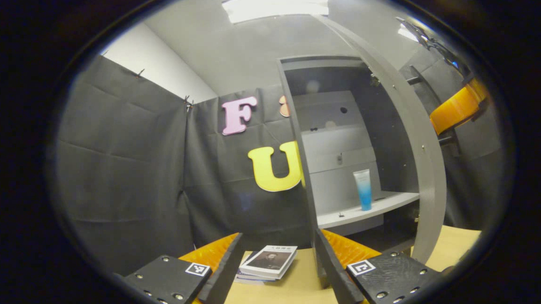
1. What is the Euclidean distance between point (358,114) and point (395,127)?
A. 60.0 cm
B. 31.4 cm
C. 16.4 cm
B
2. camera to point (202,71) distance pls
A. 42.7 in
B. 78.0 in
B
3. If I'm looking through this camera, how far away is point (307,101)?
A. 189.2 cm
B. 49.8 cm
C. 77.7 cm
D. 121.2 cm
C
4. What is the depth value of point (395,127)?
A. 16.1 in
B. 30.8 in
A
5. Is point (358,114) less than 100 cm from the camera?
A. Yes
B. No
A
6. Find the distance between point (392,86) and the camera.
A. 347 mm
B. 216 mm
A
